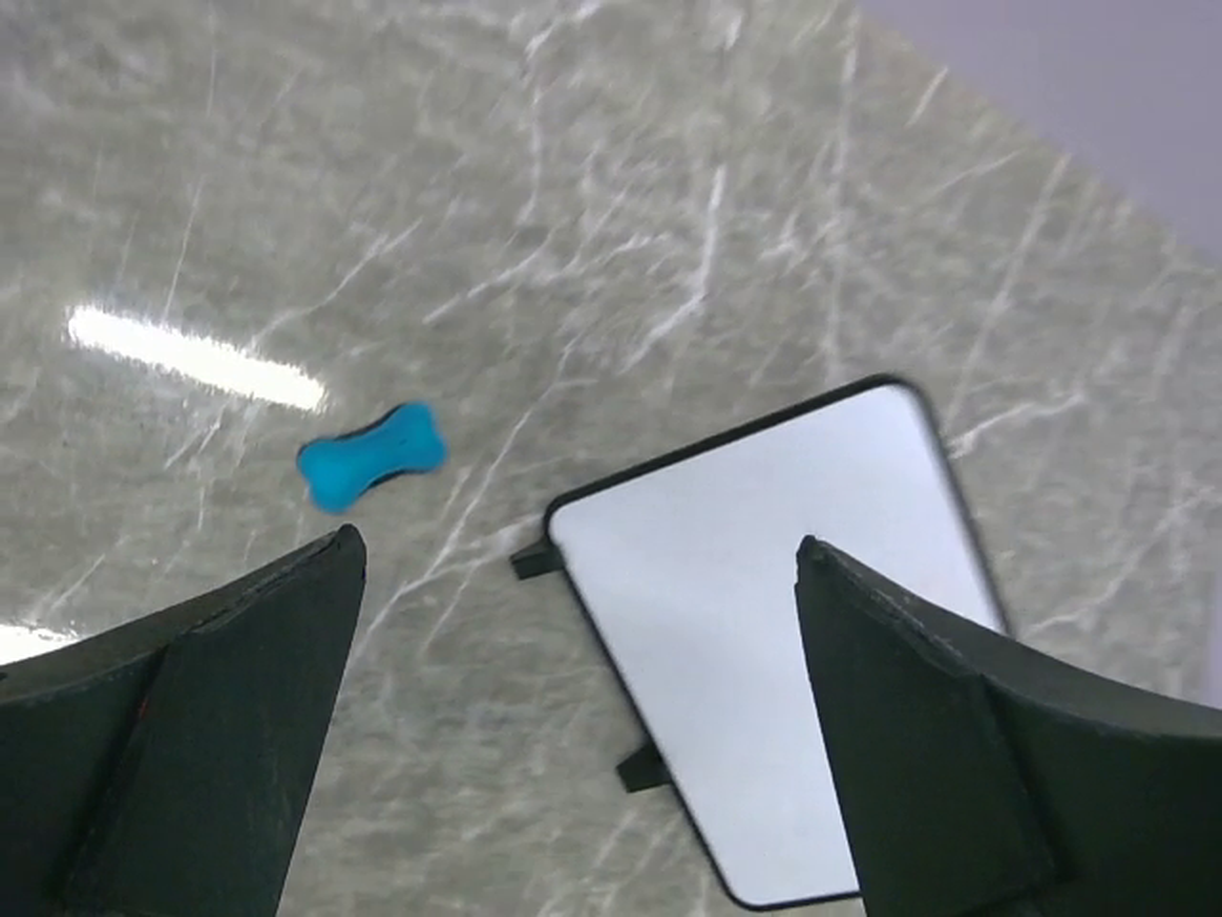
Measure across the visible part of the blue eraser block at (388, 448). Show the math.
True span ~ 7.0 cm
Endpoints: (309, 484), (437, 427)
Span in pixels = sqrt((437 - 309)**2 + (484 - 427)**2) = 140 px
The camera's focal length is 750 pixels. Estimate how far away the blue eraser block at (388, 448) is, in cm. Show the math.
Distance from the camera = focal length * true span / span in pixels = 750 * 7.0 / 140 = 37.5 cm
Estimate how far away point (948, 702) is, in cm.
8.2
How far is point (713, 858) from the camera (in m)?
0.471
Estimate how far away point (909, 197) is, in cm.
56.4
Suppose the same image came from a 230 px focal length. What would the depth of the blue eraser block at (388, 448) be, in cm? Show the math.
Distance from the camera = focal length * true span / span in pixels = 230 * 7.0 / 140 = 11.5 cm
